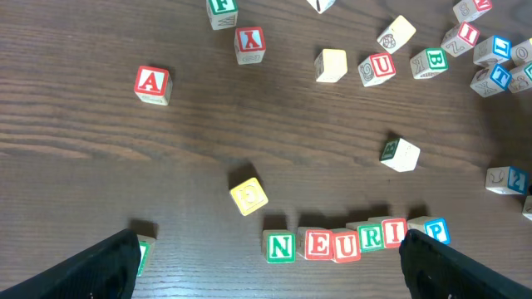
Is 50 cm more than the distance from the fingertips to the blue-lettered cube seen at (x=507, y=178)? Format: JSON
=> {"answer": true}
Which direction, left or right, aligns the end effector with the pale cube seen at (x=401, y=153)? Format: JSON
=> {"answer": "right"}
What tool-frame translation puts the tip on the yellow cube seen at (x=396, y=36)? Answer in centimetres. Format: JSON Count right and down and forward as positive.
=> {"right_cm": 16.7, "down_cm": -5.2, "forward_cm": 30.8}
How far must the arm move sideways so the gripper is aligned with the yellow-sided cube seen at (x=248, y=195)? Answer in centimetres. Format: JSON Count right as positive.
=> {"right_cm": -2.0}
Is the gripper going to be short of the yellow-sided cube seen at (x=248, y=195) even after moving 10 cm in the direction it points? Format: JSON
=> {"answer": true}
